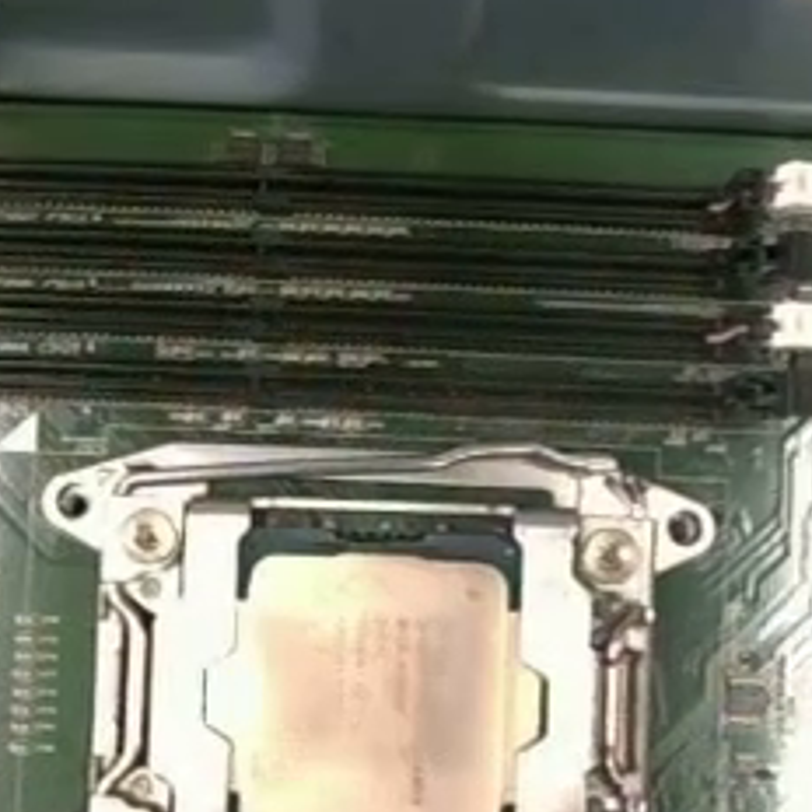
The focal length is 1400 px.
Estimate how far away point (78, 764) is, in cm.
21.1
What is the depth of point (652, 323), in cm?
21.2
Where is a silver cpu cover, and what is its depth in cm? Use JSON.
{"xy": [369, 684], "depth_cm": 20.5}
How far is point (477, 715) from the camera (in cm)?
20.4
